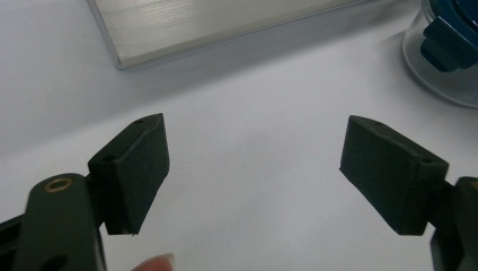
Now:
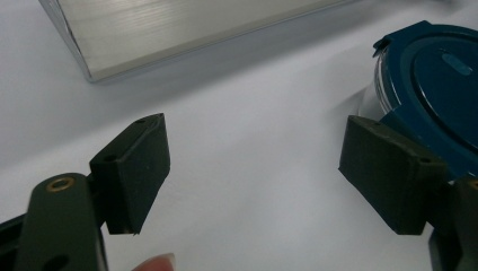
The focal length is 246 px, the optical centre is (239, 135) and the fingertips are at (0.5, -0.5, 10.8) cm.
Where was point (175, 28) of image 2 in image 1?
[197, 22]
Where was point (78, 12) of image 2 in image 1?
[109, 5]
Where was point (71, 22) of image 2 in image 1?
[103, 13]
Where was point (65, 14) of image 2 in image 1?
[98, 6]
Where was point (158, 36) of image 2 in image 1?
[182, 28]
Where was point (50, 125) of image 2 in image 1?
[81, 107]
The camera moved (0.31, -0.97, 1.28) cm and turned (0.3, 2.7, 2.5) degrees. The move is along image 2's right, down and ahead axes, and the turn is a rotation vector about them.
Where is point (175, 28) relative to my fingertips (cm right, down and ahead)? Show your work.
Match in image 1: (197, 22)
Lens distortion: small
With the camera's turn undone = (197, 22) rotated by (-0.3, -2.7, -2.5) degrees = (180, 25)
Disparity in x = 180 - 175 = 5 px, too small to triangulate
Estimated depth ≈ 23.8 cm
Right of the camera = (x - centre x) * depth / focal length = (175 - 239) * 23.8 / 246 = -6.2 cm
Down from the camera = (y - centre y) * depth / focal length = (28 - 135) * 23.8 / 246 = -10.4 cm
Offset = (right, down, depth) - fingertips = (-6.2, -10.4, 23.8) - (0.5, -0.5, 10.8) = (-6.7, -9.9, 13.0) cm
Would closing now pinch that exact spot? no
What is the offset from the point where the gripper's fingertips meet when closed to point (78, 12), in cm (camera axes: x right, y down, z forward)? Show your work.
Match in image 1: (109, 5)
Lens distortion: small, but there's too little parallax to triangulate reliably
Estimated depth ≈ 23.1 cm
Right of the camera ≈ -15.3 cm
Down from the camera ≈ -11.7 cm
Offset = (right, down, depth) - fingertips = (-15.3, -11.7, 23.1) - (0.5, -0.5, 10.8) = (-15.8, -11.2, 12.3) cm
Would closing now pinch that exact spot? no
